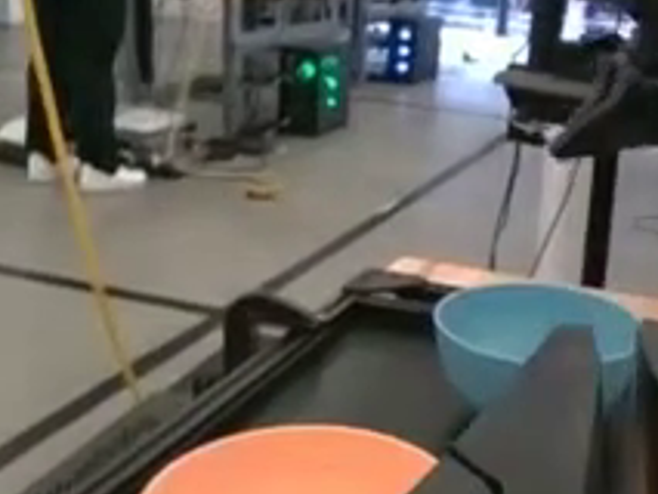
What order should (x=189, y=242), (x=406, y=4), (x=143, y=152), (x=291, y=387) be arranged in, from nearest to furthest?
1. (x=291, y=387)
2. (x=189, y=242)
3. (x=143, y=152)
4. (x=406, y=4)

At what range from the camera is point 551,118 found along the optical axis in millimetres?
1328

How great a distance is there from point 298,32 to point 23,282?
2.088 meters

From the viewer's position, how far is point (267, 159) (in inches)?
176.59

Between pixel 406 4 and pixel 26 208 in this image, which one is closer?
pixel 26 208

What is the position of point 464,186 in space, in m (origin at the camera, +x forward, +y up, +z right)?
(4.118, 0.250, 0.569)

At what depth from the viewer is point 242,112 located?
181.49 inches

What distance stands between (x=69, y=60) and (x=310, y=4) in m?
1.495

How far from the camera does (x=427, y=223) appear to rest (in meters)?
3.680

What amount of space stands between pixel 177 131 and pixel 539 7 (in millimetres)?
3218

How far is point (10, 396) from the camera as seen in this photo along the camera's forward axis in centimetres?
247.6

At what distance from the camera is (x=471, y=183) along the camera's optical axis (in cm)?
416.7

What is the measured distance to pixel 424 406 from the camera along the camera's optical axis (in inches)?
28.30

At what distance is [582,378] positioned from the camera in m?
0.089

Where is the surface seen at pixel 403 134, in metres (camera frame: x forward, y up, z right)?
(4.979, 0.561, 0.379)

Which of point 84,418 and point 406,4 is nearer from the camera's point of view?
point 84,418

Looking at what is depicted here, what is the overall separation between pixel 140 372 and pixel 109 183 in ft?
5.257

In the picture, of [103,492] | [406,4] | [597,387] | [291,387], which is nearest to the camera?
[597,387]

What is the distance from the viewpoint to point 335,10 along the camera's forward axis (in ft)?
16.254

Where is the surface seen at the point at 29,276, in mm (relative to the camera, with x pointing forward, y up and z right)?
(3171, -82, -858)

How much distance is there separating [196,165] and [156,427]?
3719 millimetres

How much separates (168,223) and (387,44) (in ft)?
7.955

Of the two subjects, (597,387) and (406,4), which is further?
(406,4)
